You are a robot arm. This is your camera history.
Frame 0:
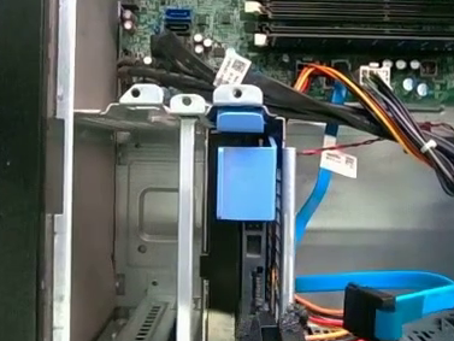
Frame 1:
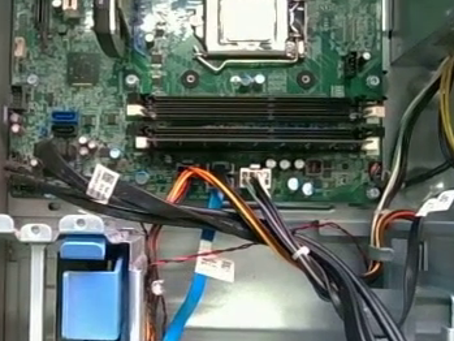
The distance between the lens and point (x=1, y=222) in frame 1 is 19 cm.
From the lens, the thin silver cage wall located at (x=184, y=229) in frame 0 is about 17 cm away.
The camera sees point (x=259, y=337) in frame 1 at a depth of 35 cm.
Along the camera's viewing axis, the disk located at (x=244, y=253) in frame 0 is 18 cm out.
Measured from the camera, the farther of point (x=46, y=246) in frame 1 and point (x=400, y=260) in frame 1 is point (x=400, y=260) in frame 1.
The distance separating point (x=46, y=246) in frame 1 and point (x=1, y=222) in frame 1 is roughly 2 cm.
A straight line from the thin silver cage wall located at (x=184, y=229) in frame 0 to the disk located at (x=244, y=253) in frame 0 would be 2 cm long.
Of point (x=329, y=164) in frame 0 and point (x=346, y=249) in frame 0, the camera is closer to point (x=329, y=164) in frame 0.
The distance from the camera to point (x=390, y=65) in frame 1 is 37 cm.
